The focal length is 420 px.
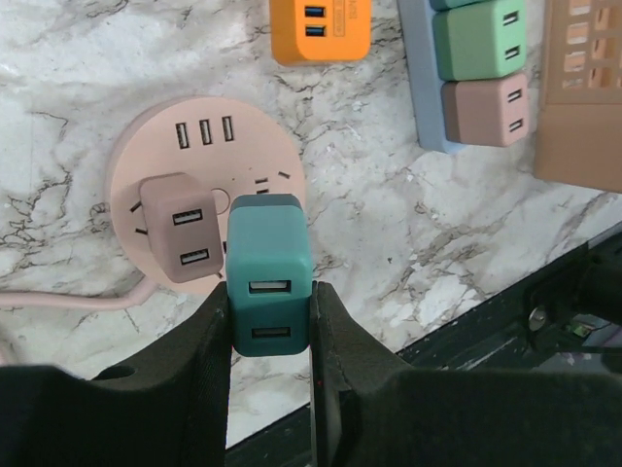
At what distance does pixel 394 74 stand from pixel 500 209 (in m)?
0.174

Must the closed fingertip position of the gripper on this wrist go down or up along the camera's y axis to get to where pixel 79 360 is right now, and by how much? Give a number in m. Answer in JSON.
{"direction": "down", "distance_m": 0.054}

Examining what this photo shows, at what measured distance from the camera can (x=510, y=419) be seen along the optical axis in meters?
0.032

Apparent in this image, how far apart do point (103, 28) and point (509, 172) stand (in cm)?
33.6

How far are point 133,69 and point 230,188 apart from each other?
0.078 metres

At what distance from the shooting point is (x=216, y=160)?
0.220m

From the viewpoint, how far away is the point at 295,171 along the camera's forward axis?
245 millimetres

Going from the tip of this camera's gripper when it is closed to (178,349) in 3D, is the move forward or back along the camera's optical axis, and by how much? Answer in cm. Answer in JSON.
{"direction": "back", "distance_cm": 6.5}

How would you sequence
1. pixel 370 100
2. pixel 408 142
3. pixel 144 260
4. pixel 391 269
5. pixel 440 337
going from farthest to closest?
pixel 440 337
pixel 391 269
pixel 408 142
pixel 370 100
pixel 144 260

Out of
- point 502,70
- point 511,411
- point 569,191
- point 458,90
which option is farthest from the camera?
point 569,191

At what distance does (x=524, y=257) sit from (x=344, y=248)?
22.3 centimetres

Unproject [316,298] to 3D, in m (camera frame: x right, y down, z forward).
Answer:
(0.001, 0.019, 0.123)

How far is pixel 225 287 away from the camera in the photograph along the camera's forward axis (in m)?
0.132

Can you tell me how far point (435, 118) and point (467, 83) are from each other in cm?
3.5

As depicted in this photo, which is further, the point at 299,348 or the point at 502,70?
the point at 502,70

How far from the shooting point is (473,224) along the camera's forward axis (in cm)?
37.8

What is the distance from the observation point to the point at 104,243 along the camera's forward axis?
230 mm

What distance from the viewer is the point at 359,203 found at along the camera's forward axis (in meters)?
0.310

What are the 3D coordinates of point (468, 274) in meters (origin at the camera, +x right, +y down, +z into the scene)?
(0.146, 0.038, 0.394)

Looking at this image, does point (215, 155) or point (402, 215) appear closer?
point (215, 155)

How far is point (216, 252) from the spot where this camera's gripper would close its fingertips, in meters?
0.048

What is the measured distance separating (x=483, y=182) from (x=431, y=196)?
60 mm

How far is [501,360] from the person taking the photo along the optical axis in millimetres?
456

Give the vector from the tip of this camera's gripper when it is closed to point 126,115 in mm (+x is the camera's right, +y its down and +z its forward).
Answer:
(-85, -83, 71)

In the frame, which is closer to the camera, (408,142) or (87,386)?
(87,386)

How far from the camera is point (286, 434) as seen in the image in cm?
33.7

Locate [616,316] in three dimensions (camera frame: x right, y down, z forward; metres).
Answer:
(0.317, 0.086, 0.444)
